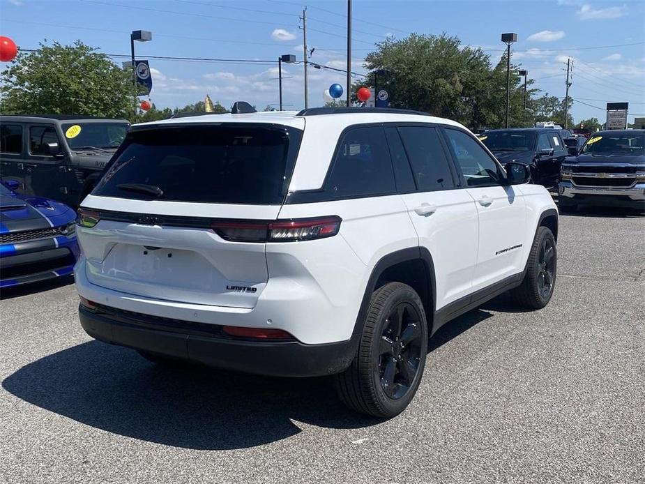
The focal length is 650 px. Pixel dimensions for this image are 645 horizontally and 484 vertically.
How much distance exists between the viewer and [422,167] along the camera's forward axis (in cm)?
434

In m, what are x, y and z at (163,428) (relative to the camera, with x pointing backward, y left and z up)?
(-3.73, 0.92, -1.08)

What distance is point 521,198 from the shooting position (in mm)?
5598

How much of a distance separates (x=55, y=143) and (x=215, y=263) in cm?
833

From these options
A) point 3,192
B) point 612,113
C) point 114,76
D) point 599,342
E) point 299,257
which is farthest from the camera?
point 612,113

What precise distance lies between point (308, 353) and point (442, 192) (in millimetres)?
1709

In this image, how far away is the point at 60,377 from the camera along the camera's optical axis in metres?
4.54

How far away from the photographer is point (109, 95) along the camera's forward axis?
18844 mm

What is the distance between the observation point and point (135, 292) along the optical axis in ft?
11.8

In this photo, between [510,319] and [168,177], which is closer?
[168,177]

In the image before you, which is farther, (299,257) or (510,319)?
(510,319)

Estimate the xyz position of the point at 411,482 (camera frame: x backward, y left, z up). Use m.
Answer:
(-3.12, -0.43, -1.16)

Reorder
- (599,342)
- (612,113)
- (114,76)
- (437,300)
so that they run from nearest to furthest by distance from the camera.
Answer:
(437,300), (599,342), (114,76), (612,113)

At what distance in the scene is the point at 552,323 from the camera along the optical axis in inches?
225

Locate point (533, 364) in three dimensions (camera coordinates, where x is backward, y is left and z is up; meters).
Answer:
(-4.70, -1.53, -0.89)

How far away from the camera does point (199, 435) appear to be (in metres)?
3.64

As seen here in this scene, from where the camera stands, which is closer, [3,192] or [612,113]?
[3,192]

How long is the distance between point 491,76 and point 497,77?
0.41 meters

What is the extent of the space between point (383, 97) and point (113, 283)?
23909 millimetres

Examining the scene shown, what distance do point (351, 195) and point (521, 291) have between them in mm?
3017

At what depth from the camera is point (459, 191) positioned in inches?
183

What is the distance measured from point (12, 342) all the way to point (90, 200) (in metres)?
2.15

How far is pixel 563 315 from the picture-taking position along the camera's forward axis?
19.6 feet
